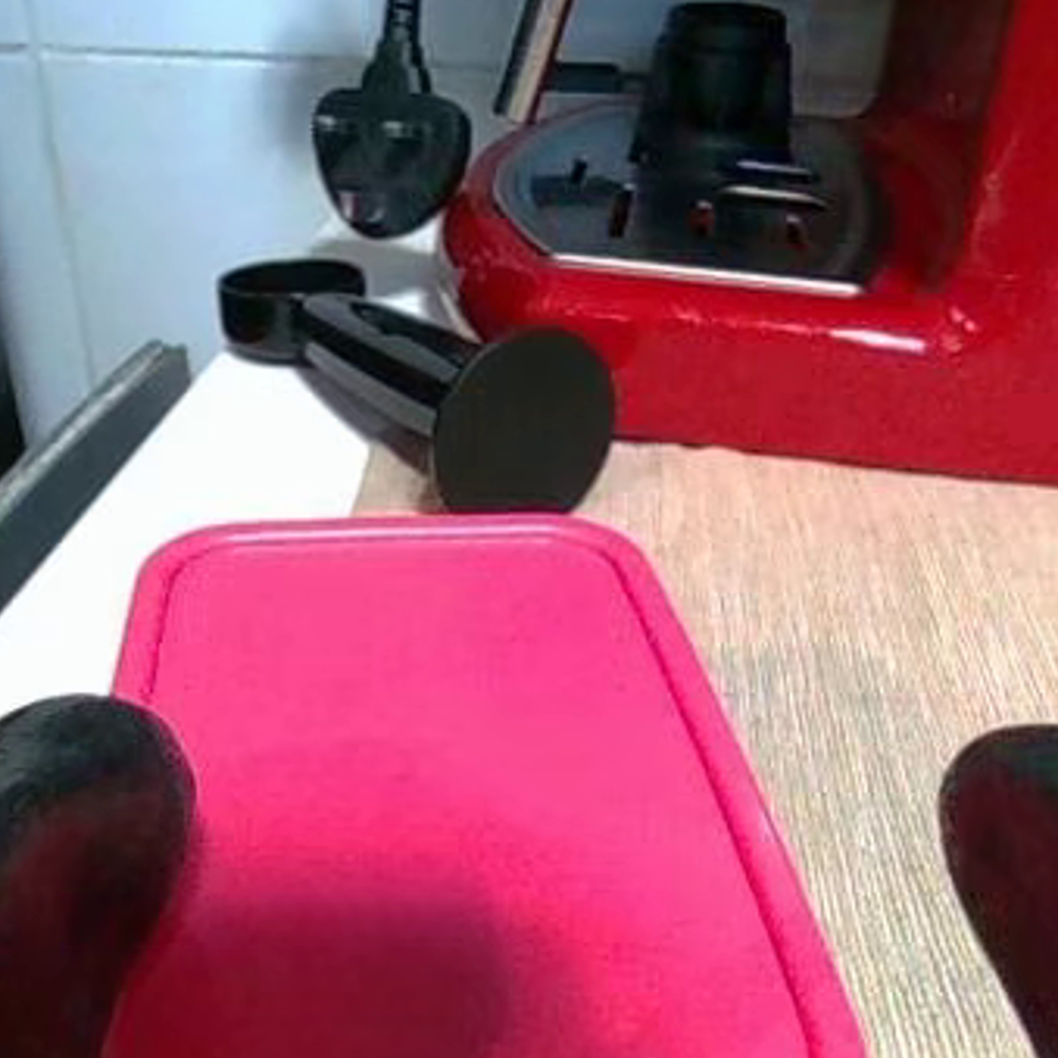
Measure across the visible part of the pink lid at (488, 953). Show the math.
Real size ≈ 5.8 cm
Edges: (148, 953), (828, 953)
Size in the image = 828 - 148 = 680 px
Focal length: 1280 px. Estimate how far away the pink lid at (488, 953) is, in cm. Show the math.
Depth = focal length · real size / size in the image = 1280 · 5.8 / 680 = 10.9 cm
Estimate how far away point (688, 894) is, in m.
0.12
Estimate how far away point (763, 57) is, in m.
0.39
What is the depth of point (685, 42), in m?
0.39
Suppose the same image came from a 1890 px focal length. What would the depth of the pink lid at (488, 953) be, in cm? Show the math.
Depth = focal length · real size / size in the image = 1890 · 5.8 / 680 = 16.1 cm
